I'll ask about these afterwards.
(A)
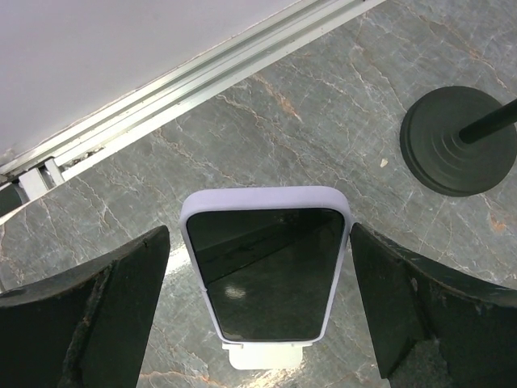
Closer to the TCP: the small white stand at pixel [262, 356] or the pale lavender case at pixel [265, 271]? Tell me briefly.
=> The pale lavender case — that one's closer.
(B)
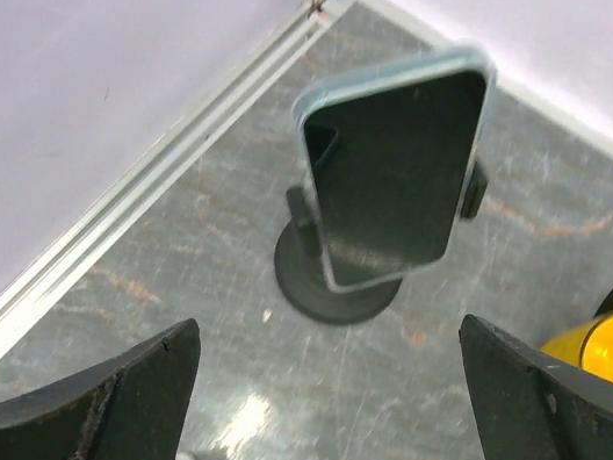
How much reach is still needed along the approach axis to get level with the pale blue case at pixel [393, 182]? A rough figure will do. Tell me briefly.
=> 7 cm in the pointing direction.
